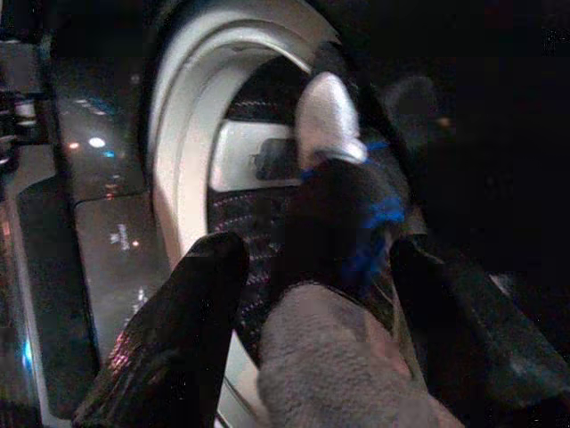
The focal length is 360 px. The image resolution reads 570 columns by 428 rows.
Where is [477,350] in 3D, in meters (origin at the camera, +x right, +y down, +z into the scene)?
(0.032, 0.023, 0.060)

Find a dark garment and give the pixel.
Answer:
[334,214]

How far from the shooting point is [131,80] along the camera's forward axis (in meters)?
0.40

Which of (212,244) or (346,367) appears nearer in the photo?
(346,367)

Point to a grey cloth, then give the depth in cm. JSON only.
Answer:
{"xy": [330, 365], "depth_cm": 6.2}

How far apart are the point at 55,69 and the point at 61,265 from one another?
0.19 meters

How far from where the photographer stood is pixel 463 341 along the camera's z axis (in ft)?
0.21

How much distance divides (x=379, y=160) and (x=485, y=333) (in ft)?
0.33

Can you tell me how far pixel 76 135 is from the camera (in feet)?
1.21

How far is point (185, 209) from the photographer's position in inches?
18.80

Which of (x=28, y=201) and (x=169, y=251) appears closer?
(x=28, y=201)

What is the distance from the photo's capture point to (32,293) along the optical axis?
13.41 inches

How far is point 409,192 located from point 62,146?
1.142 ft

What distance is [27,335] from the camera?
338 mm

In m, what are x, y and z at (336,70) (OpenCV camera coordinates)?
(0.022, -0.066, 0.168)

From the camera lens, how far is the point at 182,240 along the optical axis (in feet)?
1.55

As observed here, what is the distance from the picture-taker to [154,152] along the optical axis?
0.45 m

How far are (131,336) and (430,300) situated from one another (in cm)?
5.9

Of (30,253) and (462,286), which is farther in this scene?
(30,253)
